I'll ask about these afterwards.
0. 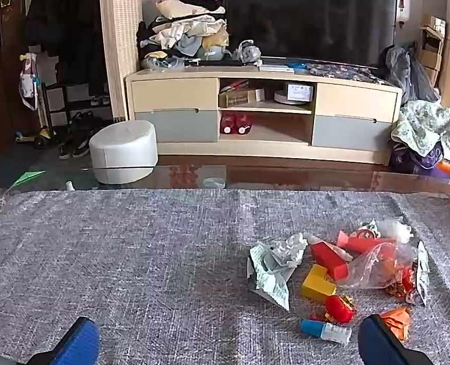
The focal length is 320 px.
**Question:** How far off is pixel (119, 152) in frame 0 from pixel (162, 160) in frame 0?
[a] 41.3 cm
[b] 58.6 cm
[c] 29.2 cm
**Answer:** [a]

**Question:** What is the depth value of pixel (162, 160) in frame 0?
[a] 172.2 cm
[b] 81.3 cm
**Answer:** [a]

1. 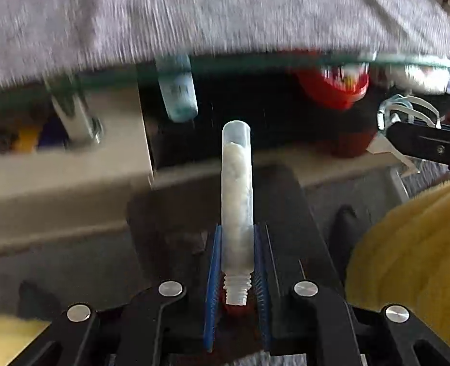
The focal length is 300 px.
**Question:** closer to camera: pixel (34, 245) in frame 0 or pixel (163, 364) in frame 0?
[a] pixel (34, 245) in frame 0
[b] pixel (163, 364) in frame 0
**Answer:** [b]

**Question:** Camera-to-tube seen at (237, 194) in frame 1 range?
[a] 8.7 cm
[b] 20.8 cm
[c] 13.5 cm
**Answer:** [c]

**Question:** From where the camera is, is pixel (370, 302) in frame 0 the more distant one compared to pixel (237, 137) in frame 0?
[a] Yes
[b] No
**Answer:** [b]

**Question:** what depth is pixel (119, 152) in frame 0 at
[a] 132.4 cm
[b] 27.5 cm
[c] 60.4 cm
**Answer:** [a]

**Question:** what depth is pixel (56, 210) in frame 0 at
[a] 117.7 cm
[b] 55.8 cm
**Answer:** [b]

